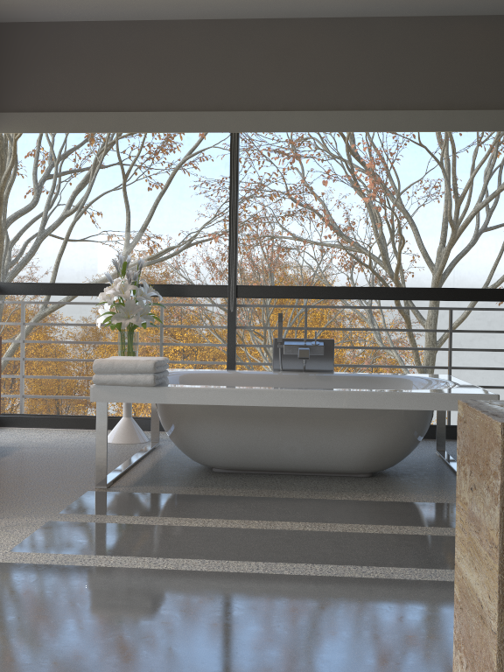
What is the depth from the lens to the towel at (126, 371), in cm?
389.8
